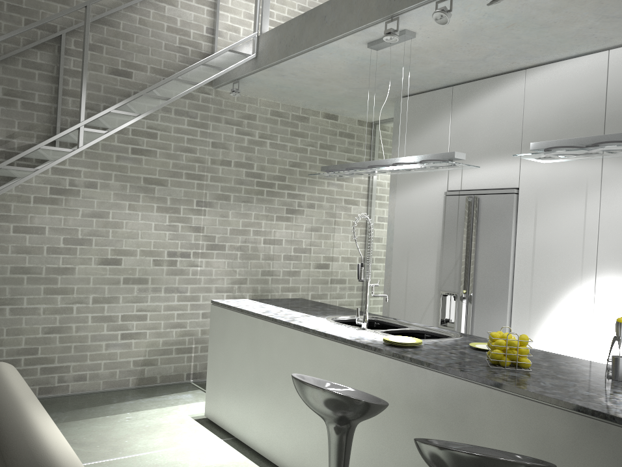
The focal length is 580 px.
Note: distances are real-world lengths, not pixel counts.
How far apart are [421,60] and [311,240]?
2.67m

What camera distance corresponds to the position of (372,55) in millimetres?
4545

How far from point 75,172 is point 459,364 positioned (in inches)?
153

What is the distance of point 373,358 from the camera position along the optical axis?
10.1ft

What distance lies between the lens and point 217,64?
214 inches

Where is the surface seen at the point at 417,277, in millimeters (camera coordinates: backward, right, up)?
(-5466, 1011, -414)

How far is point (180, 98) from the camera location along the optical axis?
18.8 ft

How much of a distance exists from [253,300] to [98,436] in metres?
1.55

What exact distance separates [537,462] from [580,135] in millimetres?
2960

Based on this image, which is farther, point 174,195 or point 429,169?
point 174,195

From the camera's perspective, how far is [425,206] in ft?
17.8

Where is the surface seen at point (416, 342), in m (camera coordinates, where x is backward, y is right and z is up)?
(-3.09, 0.57, -0.59)

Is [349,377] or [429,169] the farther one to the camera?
[429,169]

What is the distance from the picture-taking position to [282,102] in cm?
637

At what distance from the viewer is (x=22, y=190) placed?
4.94 m

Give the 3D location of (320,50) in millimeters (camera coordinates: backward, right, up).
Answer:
(-4513, 74, 1426)

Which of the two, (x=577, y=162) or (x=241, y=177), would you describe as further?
(x=241, y=177)

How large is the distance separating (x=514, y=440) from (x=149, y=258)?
4068mm

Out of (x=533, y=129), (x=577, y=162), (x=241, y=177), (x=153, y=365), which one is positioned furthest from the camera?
(x=241, y=177)

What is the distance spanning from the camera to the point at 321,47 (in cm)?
444

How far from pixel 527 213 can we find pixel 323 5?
2243mm

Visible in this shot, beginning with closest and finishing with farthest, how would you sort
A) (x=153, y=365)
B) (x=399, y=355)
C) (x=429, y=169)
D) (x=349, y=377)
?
(x=399, y=355) → (x=349, y=377) → (x=429, y=169) → (x=153, y=365)

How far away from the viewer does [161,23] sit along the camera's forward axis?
18.3 ft
